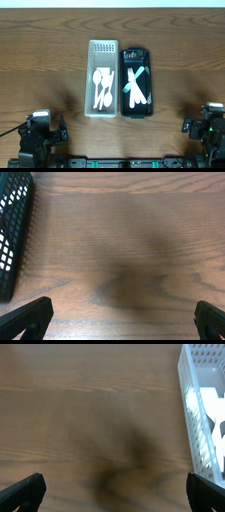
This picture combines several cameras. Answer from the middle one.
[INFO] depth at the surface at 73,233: 28.7 centimetres
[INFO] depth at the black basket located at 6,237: 23.5 centimetres
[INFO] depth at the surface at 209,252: 26.6 centimetres
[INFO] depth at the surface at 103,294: 24.5 centimetres
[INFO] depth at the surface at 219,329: 7.0 centimetres
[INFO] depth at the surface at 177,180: 33.1 centimetres
